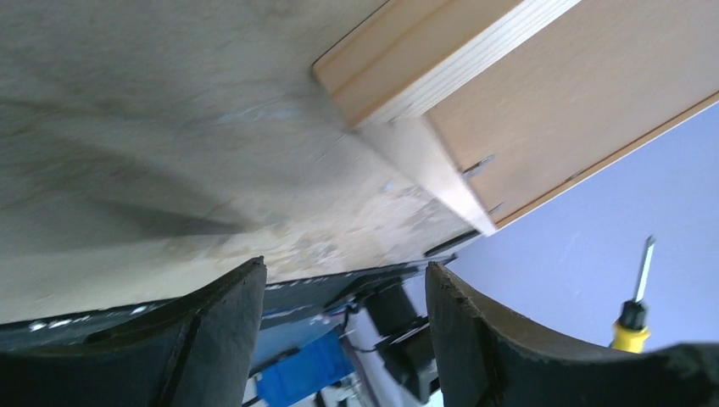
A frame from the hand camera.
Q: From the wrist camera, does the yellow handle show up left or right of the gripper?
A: Right
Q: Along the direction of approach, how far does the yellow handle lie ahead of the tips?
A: 1.4 cm
